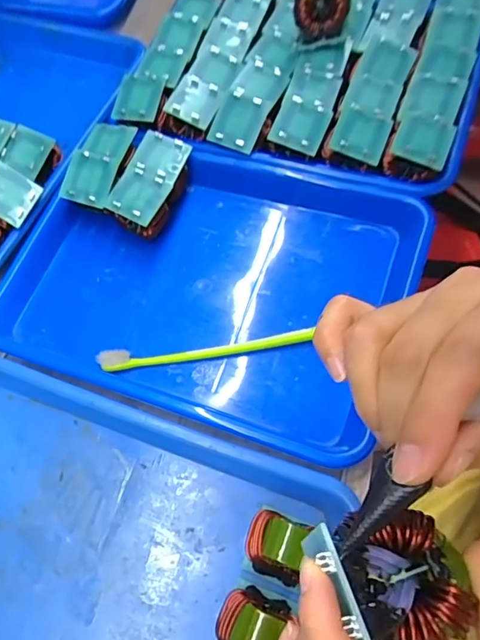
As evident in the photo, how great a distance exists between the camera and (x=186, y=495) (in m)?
0.335

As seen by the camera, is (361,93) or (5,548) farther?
(361,93)

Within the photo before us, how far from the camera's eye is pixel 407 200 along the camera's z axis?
0.446m

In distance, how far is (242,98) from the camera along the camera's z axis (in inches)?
18.56

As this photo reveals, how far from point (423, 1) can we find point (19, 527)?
1.985 ft

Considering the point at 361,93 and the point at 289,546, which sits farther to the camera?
the point at 361,93

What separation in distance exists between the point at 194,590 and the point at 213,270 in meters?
0.266

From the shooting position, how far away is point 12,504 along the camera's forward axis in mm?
326

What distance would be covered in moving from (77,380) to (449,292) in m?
0.265

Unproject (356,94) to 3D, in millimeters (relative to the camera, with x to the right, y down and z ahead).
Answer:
(96, -192, 471)

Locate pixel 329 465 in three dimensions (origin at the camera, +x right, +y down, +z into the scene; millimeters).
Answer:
(59, 103, 328)

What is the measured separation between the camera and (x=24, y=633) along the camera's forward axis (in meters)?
0.284

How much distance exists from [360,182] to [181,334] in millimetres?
206

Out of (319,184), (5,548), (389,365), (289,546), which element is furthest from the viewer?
(319,184)

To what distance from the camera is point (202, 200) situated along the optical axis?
1.571ft

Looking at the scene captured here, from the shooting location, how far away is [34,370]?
0.349 meters

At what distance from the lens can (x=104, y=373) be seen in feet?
1.183

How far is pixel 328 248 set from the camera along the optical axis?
44.9cm

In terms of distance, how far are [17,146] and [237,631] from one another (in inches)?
17.93

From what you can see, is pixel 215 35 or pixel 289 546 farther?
pixel 215 35

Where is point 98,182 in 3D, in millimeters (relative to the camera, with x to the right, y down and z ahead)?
(-130, -119, 429)

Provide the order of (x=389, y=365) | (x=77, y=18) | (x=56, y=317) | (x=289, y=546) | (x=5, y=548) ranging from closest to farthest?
(x=389, y=365)
(x=289, y=546)
(x=5, y=548)
(x=56, y=317)
(x=77, y=18)

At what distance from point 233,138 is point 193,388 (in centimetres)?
23.5
